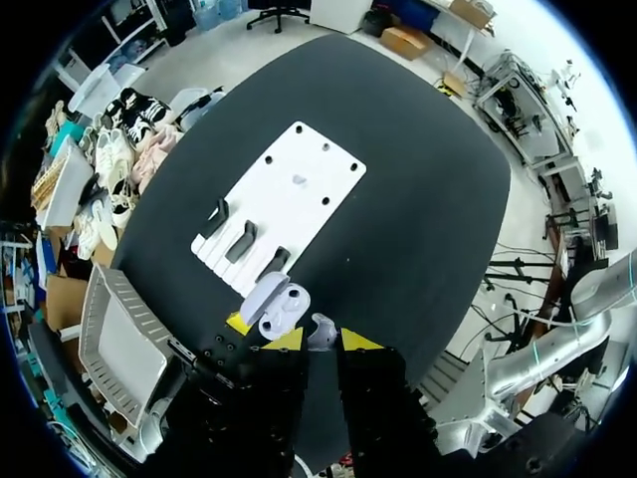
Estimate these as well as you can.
Question: What is the depth value of the spot at (362, 317)?
Answer: 0.341 m

Question: How far is the spot at (385, 330) from where the picture was taken?
Answer: 0.345 m

Question: How far into the scene is the spot at (386, 137), counting from the camera?
Answer: 0.359 m

